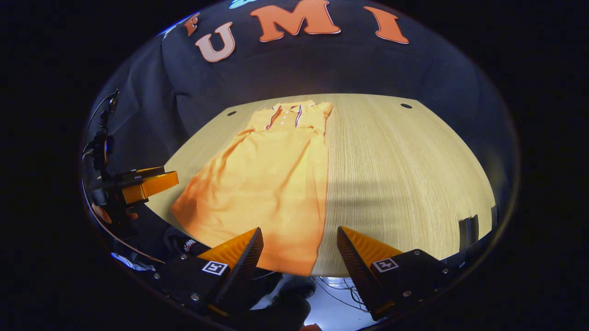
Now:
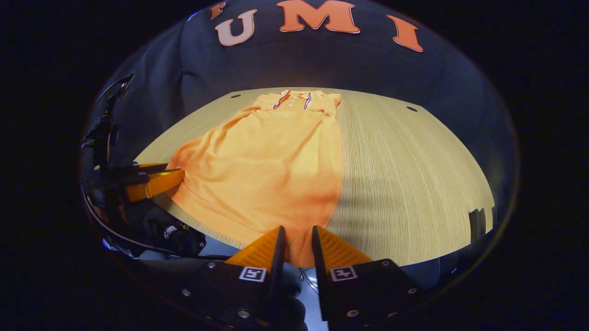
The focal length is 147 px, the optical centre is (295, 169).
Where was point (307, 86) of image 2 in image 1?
[299, 94]
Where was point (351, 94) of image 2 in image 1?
[343, 97]
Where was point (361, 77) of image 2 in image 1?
[351, 78]
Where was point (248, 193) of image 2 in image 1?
[250, 219]
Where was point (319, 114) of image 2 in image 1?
[309, 132]
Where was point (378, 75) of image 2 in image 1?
[367, 74]
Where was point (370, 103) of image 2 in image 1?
[361, 107]
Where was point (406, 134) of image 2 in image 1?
[397, 141]
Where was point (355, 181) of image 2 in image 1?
[337, 203]
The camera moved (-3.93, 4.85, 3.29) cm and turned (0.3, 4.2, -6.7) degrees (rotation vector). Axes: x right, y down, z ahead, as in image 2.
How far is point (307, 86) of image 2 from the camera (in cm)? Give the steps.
Same point in image 1: (299, 94)
Lens distortion: too large to triangulate
Depth by eye ≈ 61.6 cm
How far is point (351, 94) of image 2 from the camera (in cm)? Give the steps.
Same point in image 1: (343, 97)
Lens distortion: too large to triangulate
Depth by eye ≈ 52.8 cm
